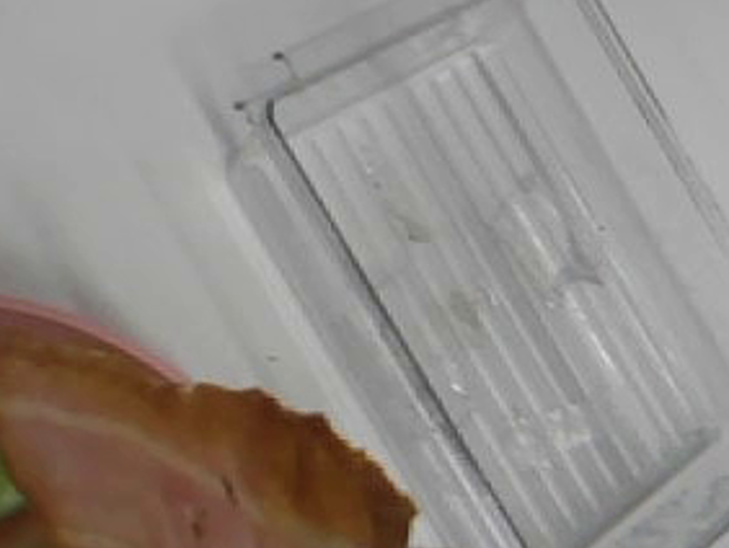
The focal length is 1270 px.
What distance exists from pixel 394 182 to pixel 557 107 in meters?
0.078

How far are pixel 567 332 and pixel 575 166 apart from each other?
6.3 centimetres

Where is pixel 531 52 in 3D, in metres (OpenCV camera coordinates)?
(0.061, -0.081, 0.471)

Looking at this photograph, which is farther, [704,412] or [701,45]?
[701,45]

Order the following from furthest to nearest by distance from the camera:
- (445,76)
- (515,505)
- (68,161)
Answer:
(445,76)
(515,505)
(68,161)

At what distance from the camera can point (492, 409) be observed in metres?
0.426

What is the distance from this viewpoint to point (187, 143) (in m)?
0.403

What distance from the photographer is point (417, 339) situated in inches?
16.51

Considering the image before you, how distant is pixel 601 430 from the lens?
1.451 feet

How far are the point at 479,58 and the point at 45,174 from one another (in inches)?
6.48

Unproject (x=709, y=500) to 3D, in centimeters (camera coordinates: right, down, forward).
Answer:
(11.3, 7.4, 41.4)

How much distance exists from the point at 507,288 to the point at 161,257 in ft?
0.403

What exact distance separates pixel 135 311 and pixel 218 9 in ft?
0.351

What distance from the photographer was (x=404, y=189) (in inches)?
17.02

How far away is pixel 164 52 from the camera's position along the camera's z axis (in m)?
0.407

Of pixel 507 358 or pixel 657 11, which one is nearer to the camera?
pixel 507 358

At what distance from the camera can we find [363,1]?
0.446m

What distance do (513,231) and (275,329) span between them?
0.099 meters

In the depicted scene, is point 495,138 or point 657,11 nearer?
point 495,138

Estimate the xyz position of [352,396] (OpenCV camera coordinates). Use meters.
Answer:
(-0.004, 0.039, 0.405)

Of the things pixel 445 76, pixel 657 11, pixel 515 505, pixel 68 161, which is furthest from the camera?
pixel 657 11

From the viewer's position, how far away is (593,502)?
1.422 ft

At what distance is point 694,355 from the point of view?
1.531 ft
